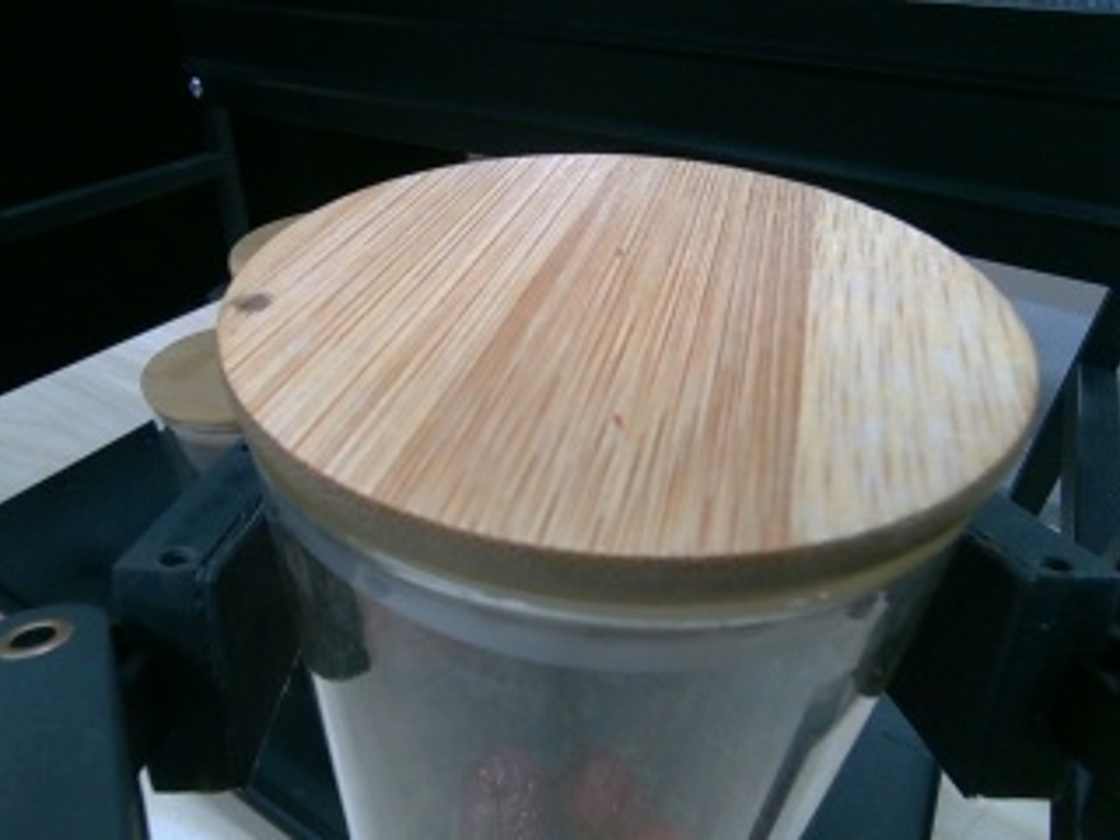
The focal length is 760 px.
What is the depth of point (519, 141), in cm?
29.5
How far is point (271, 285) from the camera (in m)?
0.071
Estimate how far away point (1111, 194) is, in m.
0.205
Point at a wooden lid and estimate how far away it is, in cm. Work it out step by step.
Pixel: (628, 379)
Edge pixels: (229, 381), (1034, 381)
Size in the image = 1034 - 229 = 805 px
Physical size: about 6.3 cm
Distance = focal length * physical size / size in the image = 760 * 6.3 / 805 = 5.9 cm
